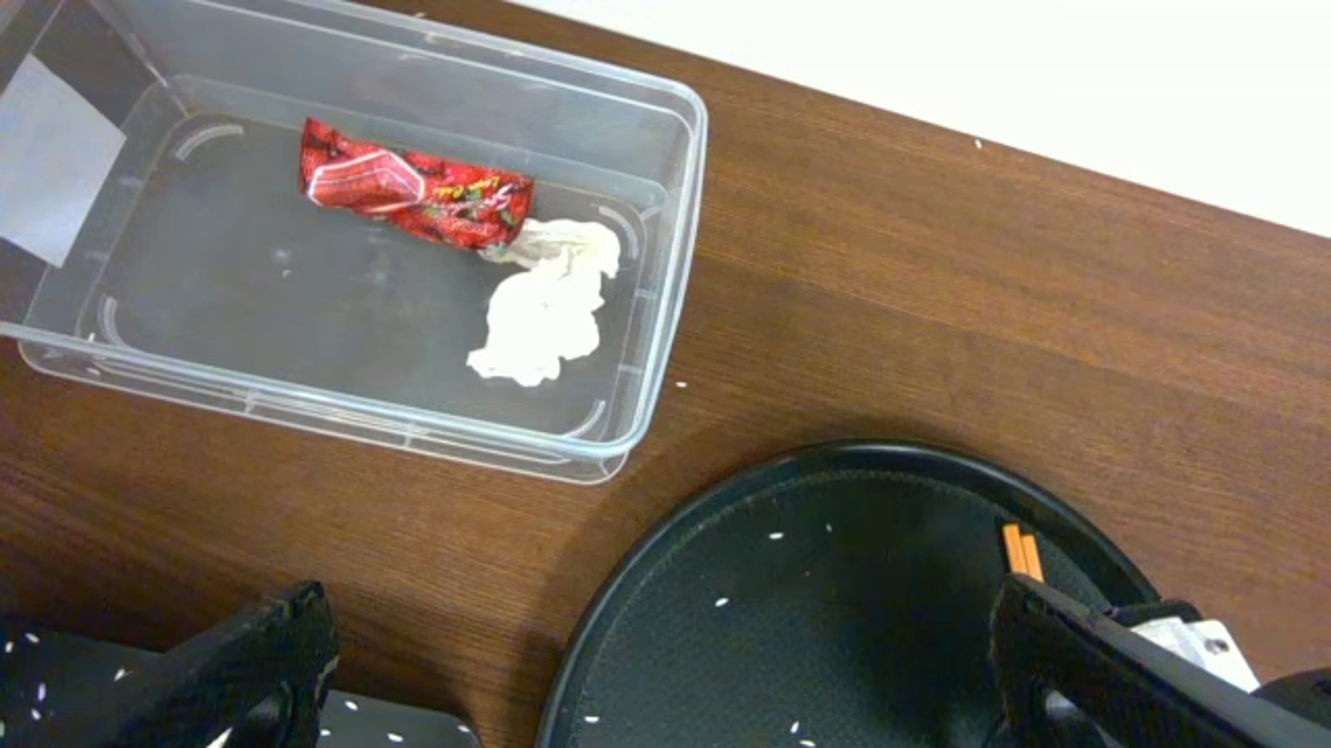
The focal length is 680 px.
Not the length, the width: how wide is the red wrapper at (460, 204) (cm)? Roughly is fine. 4 cm, roughly.
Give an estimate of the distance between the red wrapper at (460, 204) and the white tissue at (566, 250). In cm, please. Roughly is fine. Somewhere around 7 cm.
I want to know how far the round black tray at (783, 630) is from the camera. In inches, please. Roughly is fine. 14 in, roughly.
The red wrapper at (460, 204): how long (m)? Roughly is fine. I'd guess 0.13 m.
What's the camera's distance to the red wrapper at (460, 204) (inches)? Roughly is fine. 15 in from the camera.
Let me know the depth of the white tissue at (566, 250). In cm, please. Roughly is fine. I'd say 37 cm.
